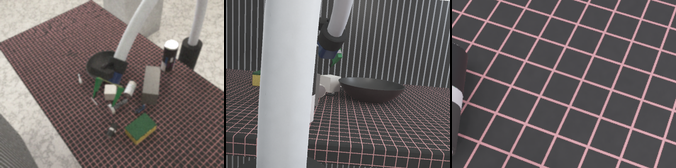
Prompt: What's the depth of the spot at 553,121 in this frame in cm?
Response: 19.2

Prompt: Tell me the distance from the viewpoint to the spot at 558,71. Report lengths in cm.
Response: 20.6

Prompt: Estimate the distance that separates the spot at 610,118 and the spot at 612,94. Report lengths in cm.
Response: 1.3

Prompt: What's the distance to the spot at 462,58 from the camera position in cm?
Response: 19.4

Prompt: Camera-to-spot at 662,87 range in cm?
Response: 19.6

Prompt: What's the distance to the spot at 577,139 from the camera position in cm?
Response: 18.7

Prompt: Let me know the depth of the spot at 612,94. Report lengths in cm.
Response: 19.7

